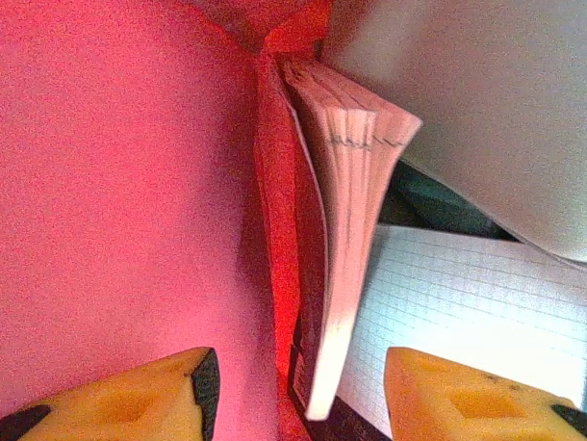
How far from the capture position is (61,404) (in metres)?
0.065

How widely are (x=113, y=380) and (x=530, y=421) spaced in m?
0.074

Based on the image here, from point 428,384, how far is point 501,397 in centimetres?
1.3

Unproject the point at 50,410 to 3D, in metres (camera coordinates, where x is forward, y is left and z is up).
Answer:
(0.063, 0.041, -0.032)

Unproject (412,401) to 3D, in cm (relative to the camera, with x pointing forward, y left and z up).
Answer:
(7.2, -2.3, -3.5)

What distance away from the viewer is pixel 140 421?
0.198 ft

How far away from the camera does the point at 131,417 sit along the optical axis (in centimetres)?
7.2

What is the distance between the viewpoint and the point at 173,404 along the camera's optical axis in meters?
0.065

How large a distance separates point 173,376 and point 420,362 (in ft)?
0.167

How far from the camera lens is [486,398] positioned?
70 millimetres

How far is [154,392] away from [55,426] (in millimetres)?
16

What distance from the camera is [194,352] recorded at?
0.086 meters

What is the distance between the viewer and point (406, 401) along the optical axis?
0.076 m

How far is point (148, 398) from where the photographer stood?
0.229ft

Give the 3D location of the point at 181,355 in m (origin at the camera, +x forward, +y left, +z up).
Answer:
(0.084, 0.025, -0.030)

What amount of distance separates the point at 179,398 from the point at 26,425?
23 millimetres

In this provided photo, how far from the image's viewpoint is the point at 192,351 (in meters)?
0.087
